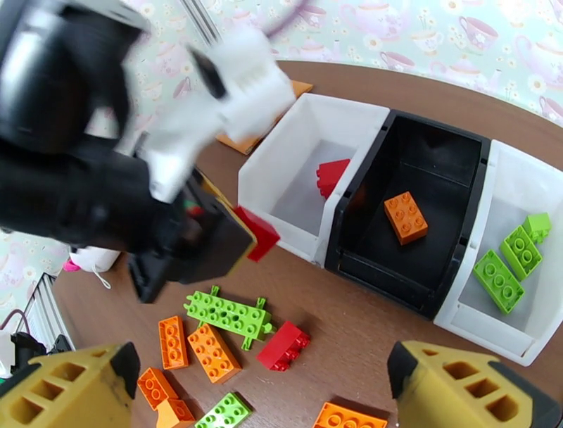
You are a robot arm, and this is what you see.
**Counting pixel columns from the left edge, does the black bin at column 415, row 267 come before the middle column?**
no

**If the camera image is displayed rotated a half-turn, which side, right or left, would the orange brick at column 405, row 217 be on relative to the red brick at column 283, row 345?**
left

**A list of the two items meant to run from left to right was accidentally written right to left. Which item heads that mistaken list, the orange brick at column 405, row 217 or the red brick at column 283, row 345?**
the orange brick

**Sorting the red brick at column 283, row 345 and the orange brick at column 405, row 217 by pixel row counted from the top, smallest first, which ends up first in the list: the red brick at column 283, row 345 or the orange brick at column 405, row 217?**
the orange brick

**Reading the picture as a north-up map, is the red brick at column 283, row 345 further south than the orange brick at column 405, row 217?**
yes

